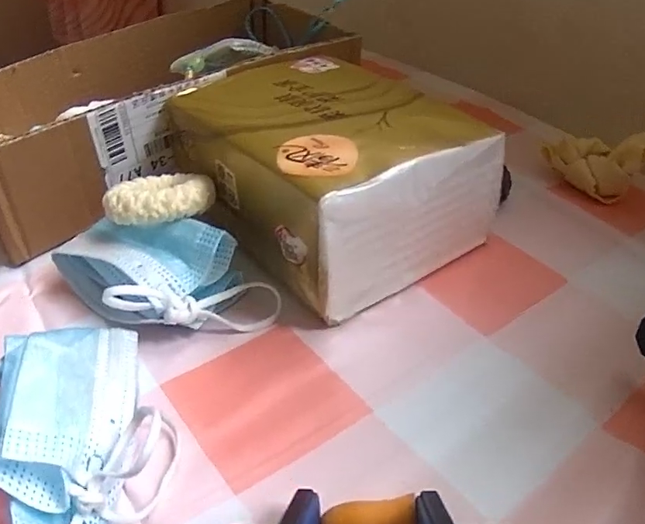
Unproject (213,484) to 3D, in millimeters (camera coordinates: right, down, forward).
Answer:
(-35, 68, 168)

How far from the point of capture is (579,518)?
0.149m

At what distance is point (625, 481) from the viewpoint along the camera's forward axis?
15.6 cm

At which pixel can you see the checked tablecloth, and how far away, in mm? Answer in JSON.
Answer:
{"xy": [477, 382], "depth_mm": 196}

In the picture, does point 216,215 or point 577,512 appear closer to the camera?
point 577,512

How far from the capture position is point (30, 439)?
5.39 inches

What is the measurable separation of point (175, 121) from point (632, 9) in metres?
0.268

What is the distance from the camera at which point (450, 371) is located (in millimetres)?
201

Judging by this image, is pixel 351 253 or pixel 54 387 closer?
pixel 54 387

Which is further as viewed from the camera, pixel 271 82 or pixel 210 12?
pixel 210 12

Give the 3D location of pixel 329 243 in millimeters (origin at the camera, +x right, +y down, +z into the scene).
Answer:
(2, -6, 197)

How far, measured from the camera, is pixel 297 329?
0.728ft

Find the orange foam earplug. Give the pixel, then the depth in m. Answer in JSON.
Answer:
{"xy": [370, 523], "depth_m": 0.143}

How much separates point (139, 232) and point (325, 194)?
93mm

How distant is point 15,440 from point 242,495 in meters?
0.071

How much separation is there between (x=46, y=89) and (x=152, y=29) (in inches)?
3.28

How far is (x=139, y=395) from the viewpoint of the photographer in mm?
197

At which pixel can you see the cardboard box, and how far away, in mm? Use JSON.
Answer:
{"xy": [12, 157], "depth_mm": 237}

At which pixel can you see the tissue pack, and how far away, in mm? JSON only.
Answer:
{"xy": [345, 188], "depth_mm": 191}

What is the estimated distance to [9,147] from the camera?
234 millimetres

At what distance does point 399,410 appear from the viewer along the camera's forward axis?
189mm
